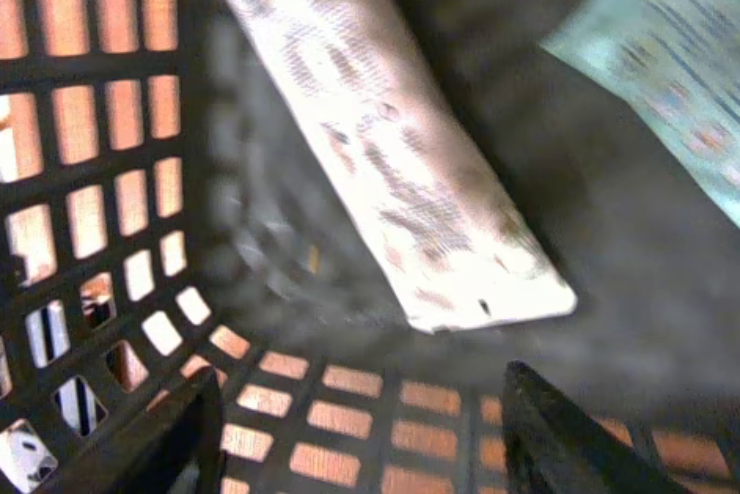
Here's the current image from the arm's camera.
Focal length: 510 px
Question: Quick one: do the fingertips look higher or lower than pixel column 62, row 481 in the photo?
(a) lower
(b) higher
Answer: b

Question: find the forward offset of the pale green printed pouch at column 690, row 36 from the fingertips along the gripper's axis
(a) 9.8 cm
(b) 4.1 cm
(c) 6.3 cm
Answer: a

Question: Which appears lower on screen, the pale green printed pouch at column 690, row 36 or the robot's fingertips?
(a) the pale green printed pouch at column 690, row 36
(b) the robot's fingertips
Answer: b

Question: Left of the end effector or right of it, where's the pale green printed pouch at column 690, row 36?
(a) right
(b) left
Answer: a

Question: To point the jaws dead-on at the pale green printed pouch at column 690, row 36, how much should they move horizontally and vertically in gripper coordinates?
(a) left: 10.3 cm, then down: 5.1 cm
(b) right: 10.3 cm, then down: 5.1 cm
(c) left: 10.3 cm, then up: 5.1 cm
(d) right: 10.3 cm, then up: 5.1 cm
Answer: d

